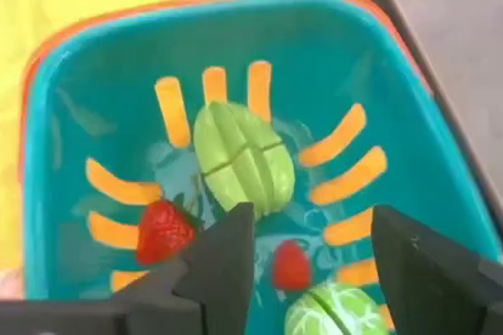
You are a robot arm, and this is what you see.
**Question:** What's the along-axis gap between the gripper tips and the teal basket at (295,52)? Use a full sentence.
**Answer:** Looking down the gripper's axis, the fingertips are behind the teal basket by 11.9 cm.

**Question:** How far apart are the fingertips and the small red toy berry at (290,271)? Use a full sentence.
**Answer:** From the fingertips, the distance to the small red toy berry at (290,271) comes to 12.9 cm.

**Question:** For the gripper to line up with the teal basket, what vertical move in the tool frame is needed? Use a full sentence.
**Answer:** For the arm to point straight at the teal basket, its up/down shift in the gripper's own frame is 3.8 cm up.

